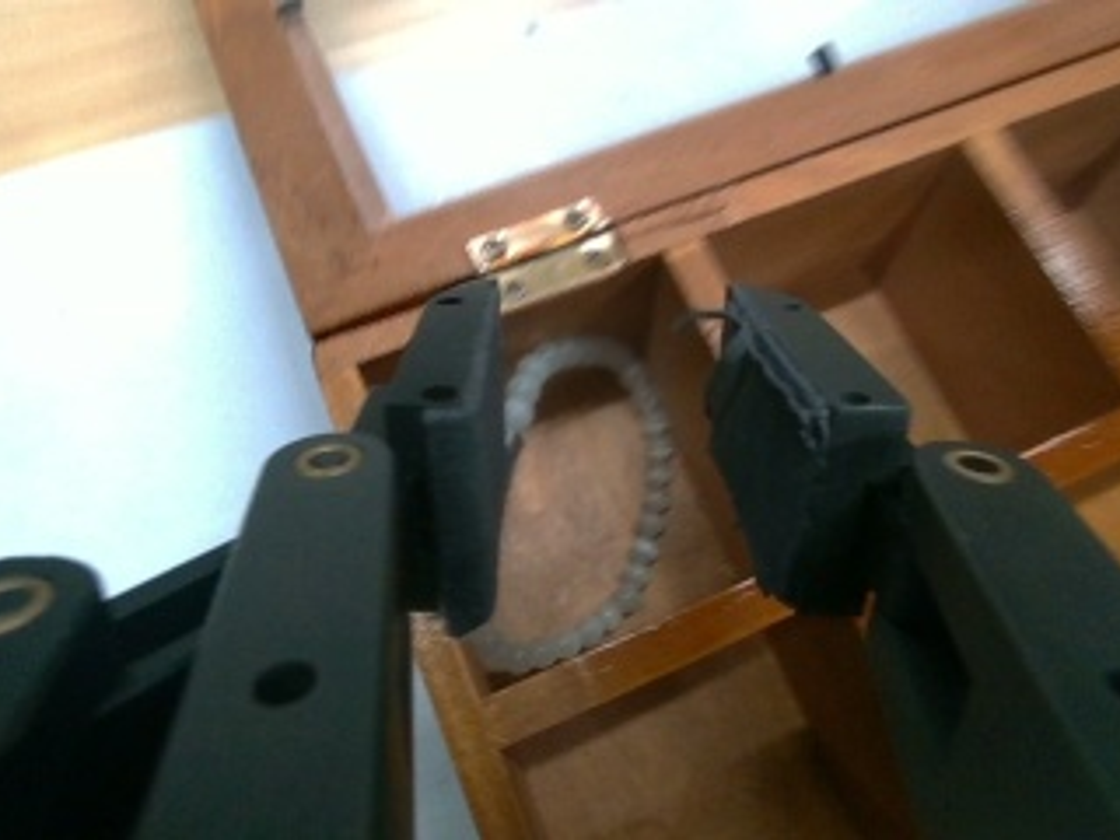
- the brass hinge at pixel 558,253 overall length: 2.4 cm
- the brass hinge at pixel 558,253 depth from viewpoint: 13.3 cm
